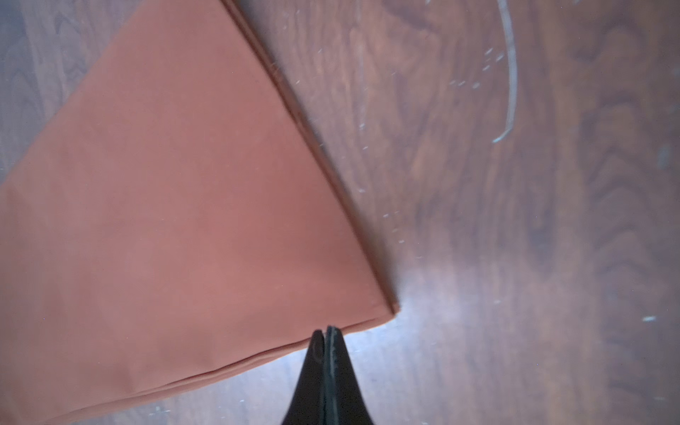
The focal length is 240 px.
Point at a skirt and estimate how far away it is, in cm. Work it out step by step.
Pixel: (183, 220)
Edge pixels: (95, 64), (206, 384)
Size in pixels = sqrt((206 - 95)^2 + (384 - 64)^2) = 339 px
True size: about 24.4 cm
Depth = focal length * true size / size in pixels = 240 * 24.4 / 339 = 17.3 cm
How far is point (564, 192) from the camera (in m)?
0.124
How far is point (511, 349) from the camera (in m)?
0.136
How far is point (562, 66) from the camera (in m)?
0.119
